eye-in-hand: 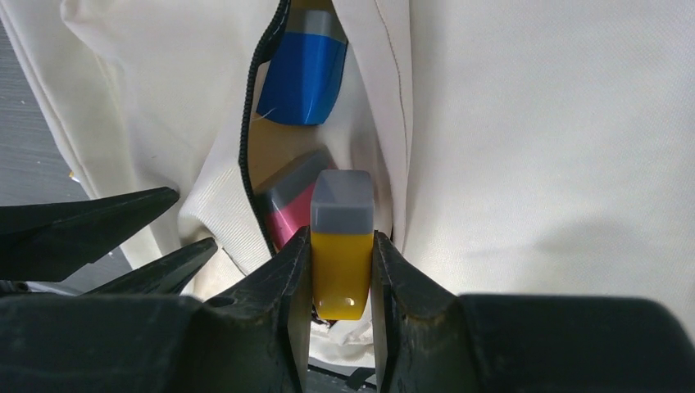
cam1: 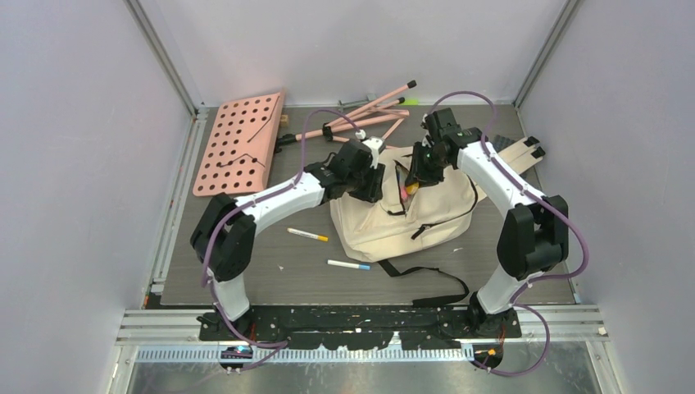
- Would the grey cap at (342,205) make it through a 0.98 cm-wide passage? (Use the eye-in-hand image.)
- no
